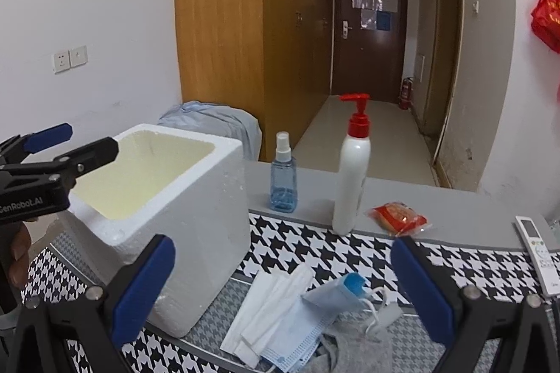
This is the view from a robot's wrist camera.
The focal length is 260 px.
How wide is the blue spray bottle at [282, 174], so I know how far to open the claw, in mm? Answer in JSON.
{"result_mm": 39}
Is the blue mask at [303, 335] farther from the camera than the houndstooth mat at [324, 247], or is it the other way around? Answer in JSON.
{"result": "houndstooth mat"}
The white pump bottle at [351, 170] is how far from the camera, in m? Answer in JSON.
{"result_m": 0.315}
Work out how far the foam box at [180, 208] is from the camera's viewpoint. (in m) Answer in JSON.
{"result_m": 0.194}
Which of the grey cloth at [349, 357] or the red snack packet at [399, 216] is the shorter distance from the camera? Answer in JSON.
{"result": "grey cloth"}
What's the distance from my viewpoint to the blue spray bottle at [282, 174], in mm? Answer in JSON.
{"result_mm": 387}
